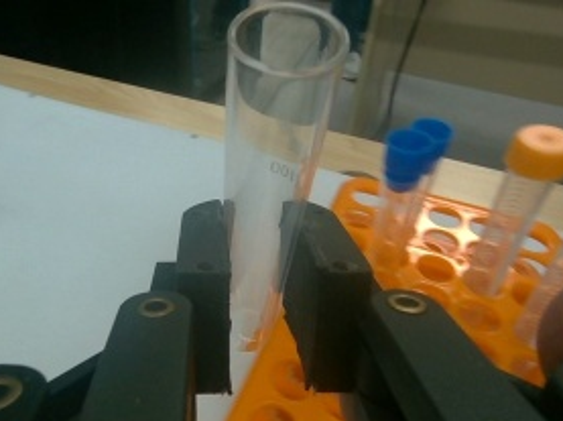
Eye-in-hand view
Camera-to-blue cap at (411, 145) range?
roughly 0.163 m
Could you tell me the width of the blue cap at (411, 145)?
roughly 0.014 m
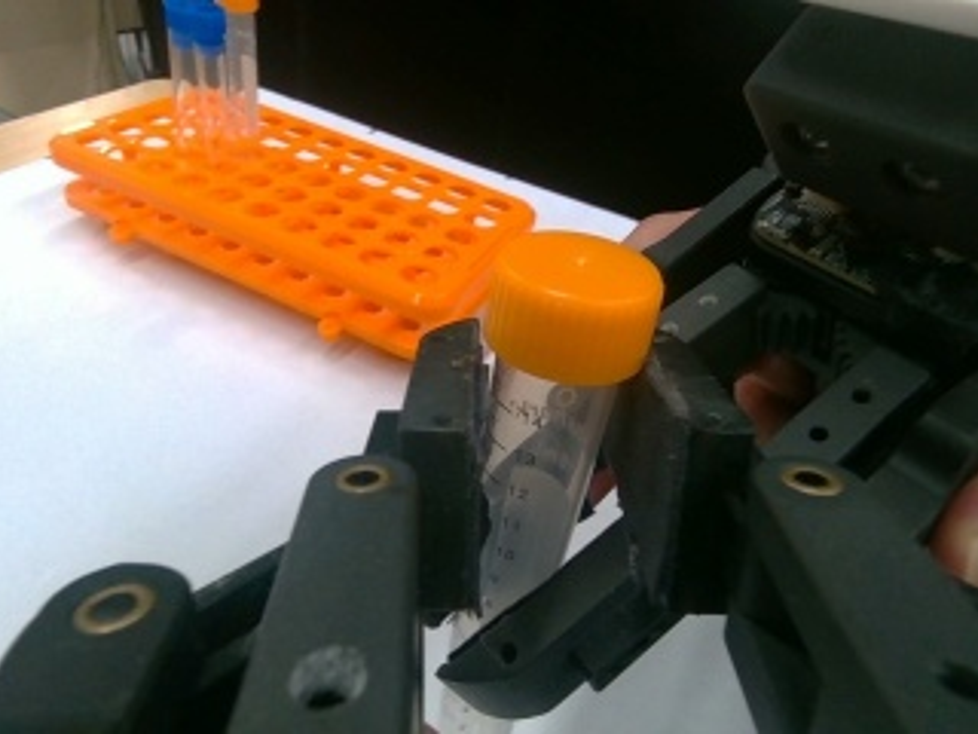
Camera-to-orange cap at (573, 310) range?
roughly 0.082 m
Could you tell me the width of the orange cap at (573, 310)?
roughly 0.022 m
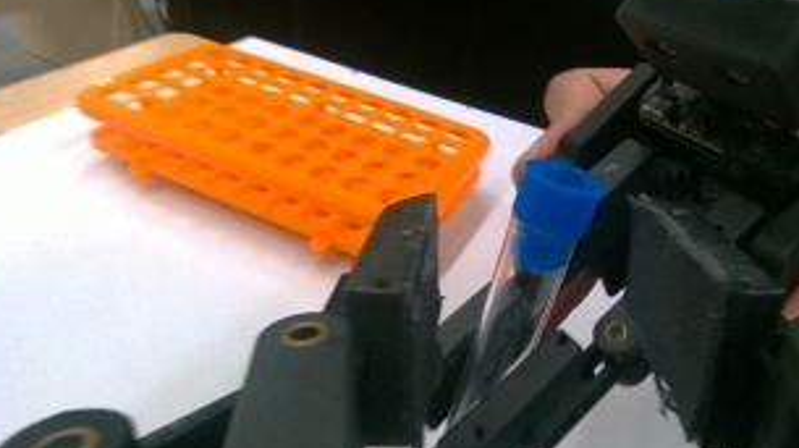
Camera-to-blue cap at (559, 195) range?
roughly 0.105 m
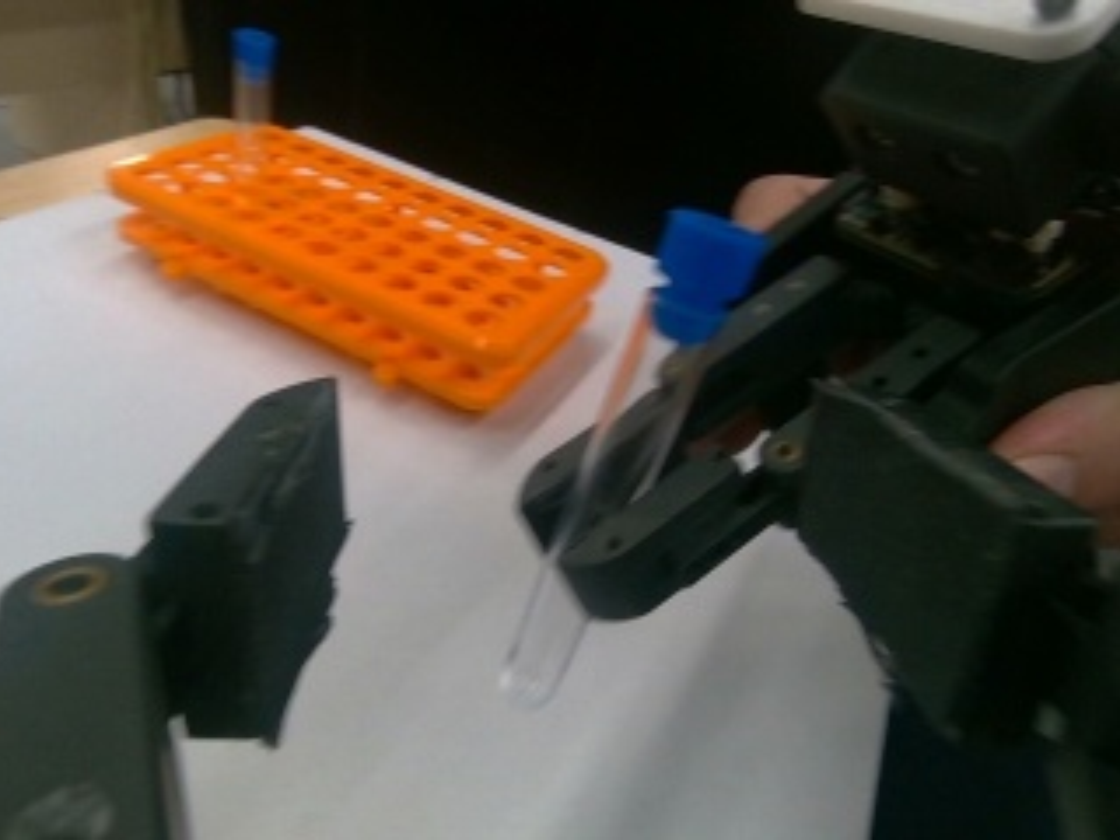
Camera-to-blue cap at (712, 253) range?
roughly 0.118 m
